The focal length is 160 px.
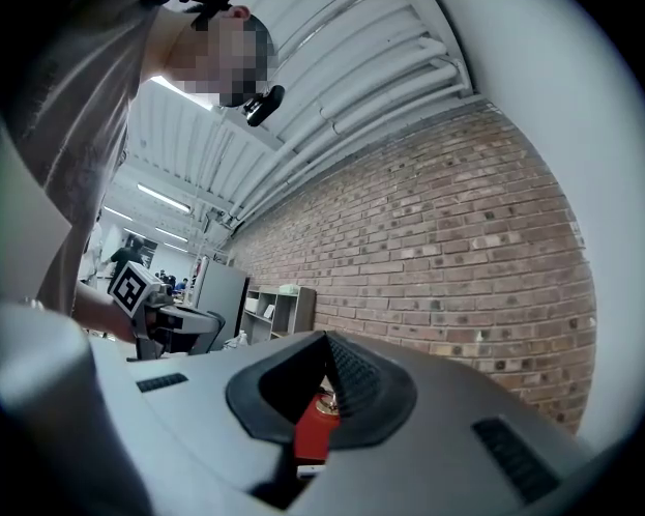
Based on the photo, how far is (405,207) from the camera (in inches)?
30.02

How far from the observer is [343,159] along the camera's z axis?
1342 millimetres

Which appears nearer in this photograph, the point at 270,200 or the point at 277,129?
the point at 277,129

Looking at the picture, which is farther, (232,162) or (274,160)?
(232,162)

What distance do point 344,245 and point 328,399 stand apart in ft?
2.836

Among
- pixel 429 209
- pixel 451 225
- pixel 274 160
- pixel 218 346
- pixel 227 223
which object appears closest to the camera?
pixel 451 225

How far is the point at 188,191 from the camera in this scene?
92.90 inches

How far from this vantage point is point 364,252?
86.8 centimetres

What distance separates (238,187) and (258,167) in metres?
0.737

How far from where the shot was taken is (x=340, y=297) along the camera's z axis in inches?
35.13

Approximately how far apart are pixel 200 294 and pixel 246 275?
62.7cm

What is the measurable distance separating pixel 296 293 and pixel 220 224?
311.8cm

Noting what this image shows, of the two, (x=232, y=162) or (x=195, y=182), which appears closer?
(x=232, y=162)

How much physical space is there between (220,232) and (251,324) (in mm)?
3192

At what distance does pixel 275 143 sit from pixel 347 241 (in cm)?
151.5

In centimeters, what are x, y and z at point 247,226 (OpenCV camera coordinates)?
(-152.5, -64.0, 298.5)

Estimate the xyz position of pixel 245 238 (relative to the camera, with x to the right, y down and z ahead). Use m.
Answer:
(-1.445, -0.356, 2.765)

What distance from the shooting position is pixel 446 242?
22.39 inches

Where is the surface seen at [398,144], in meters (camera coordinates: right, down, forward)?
(0.550, -0.832, 0.917)

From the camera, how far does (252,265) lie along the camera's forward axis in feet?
6.819

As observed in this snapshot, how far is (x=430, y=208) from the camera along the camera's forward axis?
2.166 ft

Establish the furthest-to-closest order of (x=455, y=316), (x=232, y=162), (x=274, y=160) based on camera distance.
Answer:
(x=232, y=162)
(x=274, y=160)
(x=455, y=316)

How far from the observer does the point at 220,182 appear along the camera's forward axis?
239.2 centimetres
